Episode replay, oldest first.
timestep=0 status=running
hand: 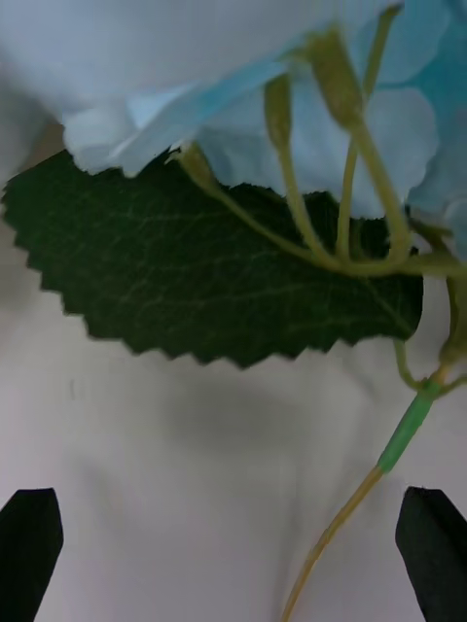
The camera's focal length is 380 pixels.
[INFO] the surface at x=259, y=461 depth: 5.3 inches.
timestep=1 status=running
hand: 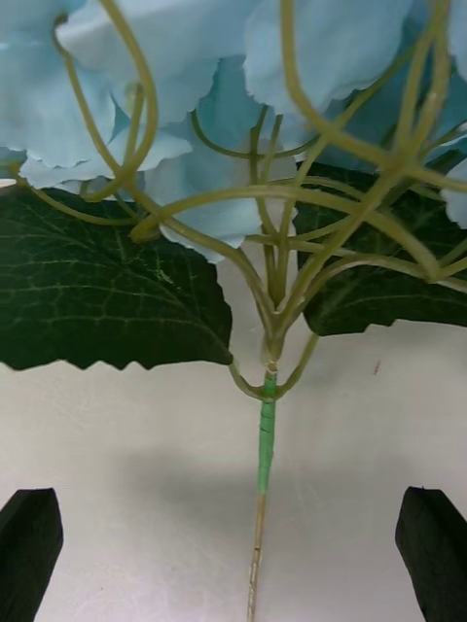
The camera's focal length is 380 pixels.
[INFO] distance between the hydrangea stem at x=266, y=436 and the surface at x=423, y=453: 2.9 inches.
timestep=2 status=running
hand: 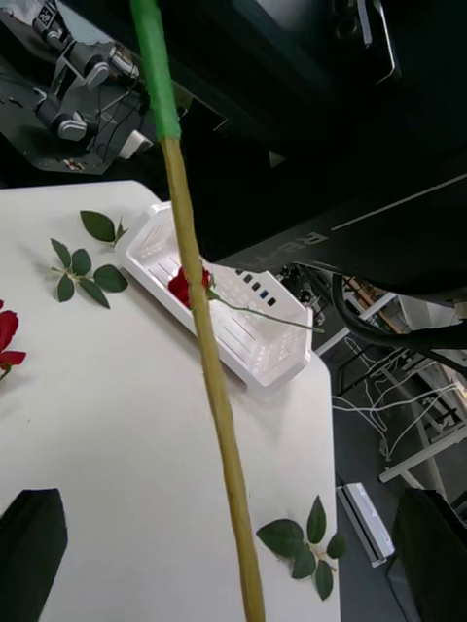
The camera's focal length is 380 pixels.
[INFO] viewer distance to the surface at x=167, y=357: 22.9 inches.
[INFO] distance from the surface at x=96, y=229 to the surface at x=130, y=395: 13.0 inches.
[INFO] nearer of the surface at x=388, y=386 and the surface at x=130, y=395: The surface at x=130, y=395.
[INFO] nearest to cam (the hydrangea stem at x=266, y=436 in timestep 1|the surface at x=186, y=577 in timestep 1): The hydrangea stem at x=266, y=436 in timestep 1.
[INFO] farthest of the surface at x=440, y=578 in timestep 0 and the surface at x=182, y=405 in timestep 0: The surface at x=182, y=405 in timestep 0.
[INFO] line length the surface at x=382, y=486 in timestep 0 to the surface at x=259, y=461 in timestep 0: 1.7 inches.
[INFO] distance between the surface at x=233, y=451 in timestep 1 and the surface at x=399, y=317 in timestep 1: 3.5 inches.
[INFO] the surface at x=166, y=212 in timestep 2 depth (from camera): 26.4 inches.
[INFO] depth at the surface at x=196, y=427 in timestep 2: 20.5 inches.
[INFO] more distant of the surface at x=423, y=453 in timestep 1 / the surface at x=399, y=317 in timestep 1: The surface at x=423, y=453 in timestep 1.
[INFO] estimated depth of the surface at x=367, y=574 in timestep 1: 6.2 inches.
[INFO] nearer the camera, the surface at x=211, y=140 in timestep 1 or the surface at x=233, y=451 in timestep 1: The surface at x=211, y=140 in timestep 1.
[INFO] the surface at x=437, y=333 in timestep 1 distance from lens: 5.1 inches.
